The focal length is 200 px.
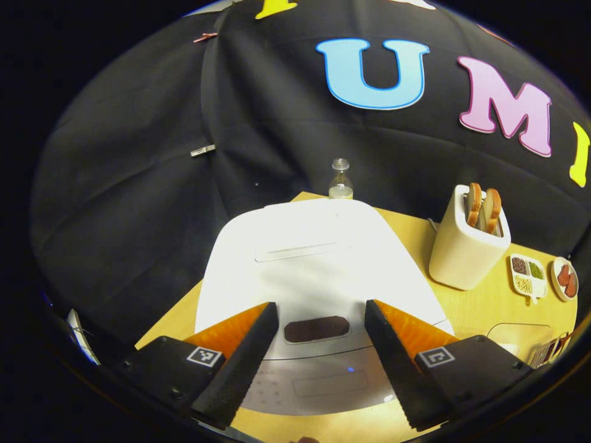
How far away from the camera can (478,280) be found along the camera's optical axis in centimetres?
23.2

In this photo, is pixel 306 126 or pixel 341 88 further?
pixel 306 126

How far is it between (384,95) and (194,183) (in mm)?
744

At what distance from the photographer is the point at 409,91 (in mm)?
328

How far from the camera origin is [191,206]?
736mm

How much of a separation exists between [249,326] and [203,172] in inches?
30.21

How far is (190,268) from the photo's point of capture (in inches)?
31.61

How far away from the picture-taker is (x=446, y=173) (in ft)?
1.297

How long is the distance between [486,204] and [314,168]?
0.494 m

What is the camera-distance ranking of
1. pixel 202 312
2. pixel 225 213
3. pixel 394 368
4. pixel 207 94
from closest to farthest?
1. pixel 394 368
2. pixel 202 312
3. pixel 207 94
4. pixel 225 213

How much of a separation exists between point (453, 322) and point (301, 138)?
664 mm

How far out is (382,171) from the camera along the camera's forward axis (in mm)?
503

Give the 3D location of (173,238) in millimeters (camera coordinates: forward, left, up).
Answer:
(713, 515, -75)

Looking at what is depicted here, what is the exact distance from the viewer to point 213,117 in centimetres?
62.0

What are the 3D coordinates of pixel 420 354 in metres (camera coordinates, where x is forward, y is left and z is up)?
(0.059, -0.058, -0.074)

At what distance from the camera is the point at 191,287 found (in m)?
0.821

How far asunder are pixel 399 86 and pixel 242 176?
0.664 m

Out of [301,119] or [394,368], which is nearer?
[394,368]

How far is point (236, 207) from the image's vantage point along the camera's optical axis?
0.836 metres

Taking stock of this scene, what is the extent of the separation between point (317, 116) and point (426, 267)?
544 mm

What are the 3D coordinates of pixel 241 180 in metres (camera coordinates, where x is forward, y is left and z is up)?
(0.777, 0.225, 0.191)

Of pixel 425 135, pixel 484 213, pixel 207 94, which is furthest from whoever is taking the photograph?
pixel 207 94

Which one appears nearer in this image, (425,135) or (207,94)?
(425,135)
